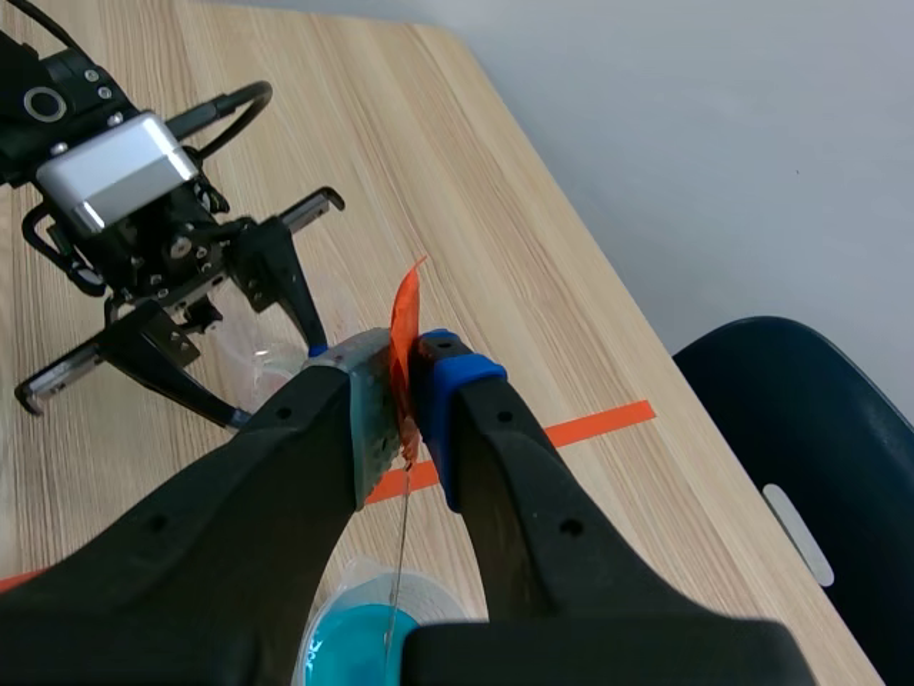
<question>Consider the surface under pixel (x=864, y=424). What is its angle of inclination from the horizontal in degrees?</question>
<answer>48</answer>
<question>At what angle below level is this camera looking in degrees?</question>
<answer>52</answer>
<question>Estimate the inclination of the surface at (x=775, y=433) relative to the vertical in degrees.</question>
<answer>17</answer>
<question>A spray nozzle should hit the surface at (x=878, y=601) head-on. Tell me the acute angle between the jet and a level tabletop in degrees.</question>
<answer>6</answer>
